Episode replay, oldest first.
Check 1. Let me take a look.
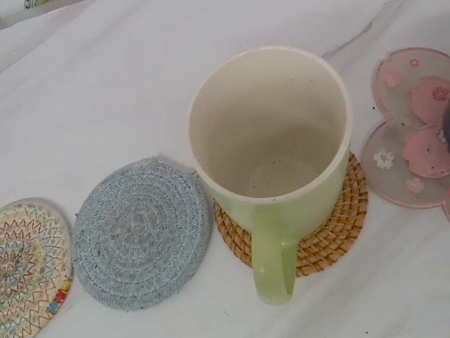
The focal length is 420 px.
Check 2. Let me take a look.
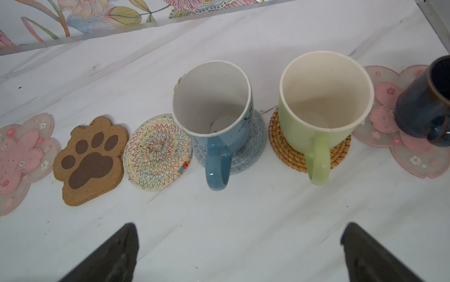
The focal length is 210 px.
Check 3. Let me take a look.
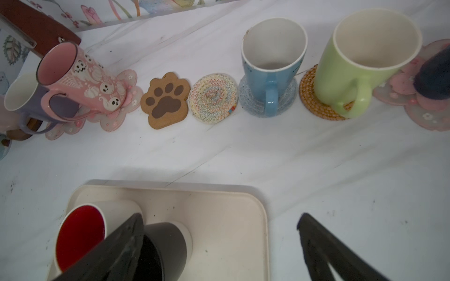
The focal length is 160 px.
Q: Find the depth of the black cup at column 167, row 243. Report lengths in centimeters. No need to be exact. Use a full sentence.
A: From where the picture was taken, the black cup at column 167, row 243 is about 18 cm away.
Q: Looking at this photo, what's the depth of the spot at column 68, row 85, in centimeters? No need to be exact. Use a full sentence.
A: The picture puts the spot at column 68, row 85 at a depth of 27 cm.
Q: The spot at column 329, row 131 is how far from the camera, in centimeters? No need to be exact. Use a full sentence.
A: From the lens, the spot at column 329, row 131 is about 26 cm away.
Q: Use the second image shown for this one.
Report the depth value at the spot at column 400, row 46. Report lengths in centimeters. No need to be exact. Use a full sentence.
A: From where the picture was taken, the spot at column 400, row 46 is about 29 cm away.
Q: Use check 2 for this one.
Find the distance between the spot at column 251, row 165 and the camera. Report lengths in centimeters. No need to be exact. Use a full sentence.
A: The camera is separated from the spot at column 251, row 165 by 28 cm.
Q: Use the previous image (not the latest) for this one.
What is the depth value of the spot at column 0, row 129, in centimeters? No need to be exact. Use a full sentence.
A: The z-distance from the camera to the spot at column 0, row 129 is 40 cm.
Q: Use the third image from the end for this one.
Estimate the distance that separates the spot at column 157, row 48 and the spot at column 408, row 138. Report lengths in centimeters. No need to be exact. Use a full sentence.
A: The real-world distance between the spot at column 157, row 48 and the spot at column 408, row 138 is approximately 23 cm.
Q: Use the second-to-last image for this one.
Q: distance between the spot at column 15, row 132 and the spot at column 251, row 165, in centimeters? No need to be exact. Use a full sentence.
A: The spot at column 15, row 132 and the spot at column 251, row 165 sit about 42 cm from each other.
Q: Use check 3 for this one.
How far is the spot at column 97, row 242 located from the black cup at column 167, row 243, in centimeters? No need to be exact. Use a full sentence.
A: The 3D distance between the spot at column 97, row 242 and the black cup at column 167, row 243 comes to 16 cm.
